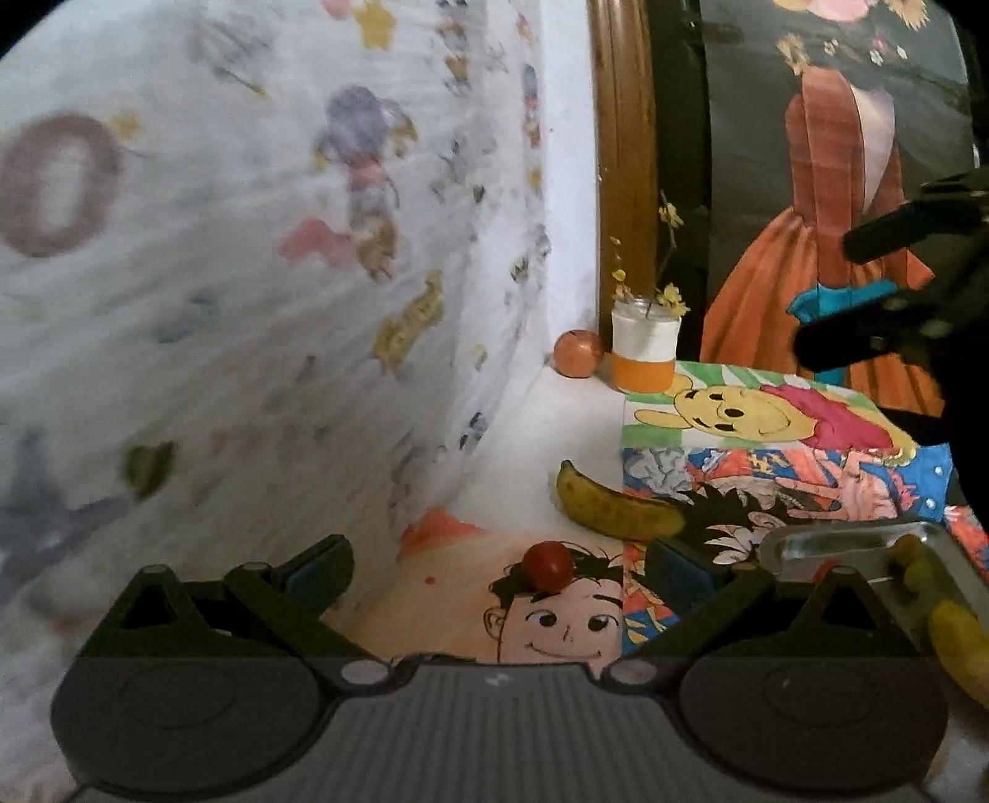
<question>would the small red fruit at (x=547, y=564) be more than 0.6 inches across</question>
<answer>Yes</answer>
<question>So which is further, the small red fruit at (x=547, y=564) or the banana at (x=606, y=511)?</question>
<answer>The banana</answer>
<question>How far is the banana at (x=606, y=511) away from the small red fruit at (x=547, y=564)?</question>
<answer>About 67 millimetres</answer>
